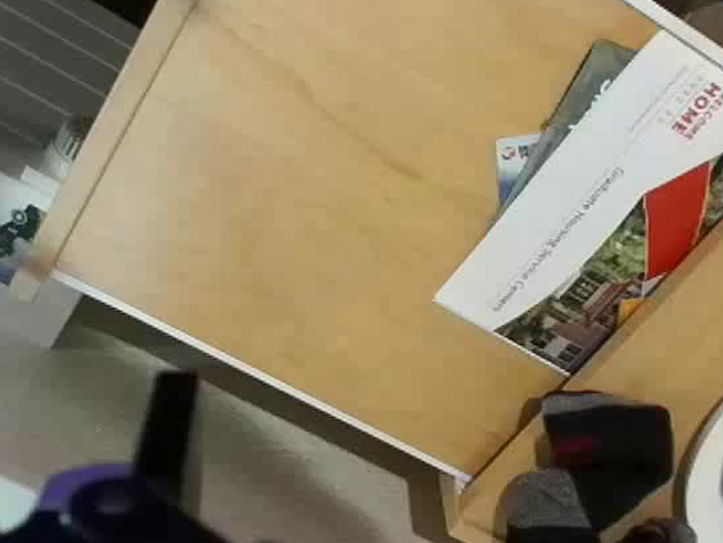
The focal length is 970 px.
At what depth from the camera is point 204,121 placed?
0.605m

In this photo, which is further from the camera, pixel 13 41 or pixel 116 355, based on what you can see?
pixel 13 41

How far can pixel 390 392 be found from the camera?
2.331 ft

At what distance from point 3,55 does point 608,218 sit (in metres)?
0.539

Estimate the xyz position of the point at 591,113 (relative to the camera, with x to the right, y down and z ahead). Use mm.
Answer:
(139, -96, 609)

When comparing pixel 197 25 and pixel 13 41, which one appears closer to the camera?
pixel 197 25

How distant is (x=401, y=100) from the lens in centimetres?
60.3

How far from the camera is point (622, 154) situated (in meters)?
0.623

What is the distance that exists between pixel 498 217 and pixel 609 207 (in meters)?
0.071

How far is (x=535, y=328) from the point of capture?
0.688m

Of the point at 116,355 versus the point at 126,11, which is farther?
the point at 126,11

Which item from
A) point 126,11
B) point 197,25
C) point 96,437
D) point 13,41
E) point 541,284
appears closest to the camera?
point 197,25

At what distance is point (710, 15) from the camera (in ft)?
2.182

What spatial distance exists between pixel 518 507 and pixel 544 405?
0.248 feet

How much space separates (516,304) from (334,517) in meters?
0.268

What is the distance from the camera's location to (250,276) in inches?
25.92

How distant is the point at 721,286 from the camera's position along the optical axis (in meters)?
0.654

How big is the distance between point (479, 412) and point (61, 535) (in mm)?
629

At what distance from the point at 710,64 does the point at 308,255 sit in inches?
10.69

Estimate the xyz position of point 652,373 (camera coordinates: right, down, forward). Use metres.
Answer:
(0.200, 0.071, 0.687)

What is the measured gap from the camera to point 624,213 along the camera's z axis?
2.112 feet

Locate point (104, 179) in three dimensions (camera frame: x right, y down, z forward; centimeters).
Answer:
(-16.7, -5.9, 62.1)

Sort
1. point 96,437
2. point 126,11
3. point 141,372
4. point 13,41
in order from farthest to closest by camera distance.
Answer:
point 126,11 > point 13,41 > point 141,372 > point 96,437
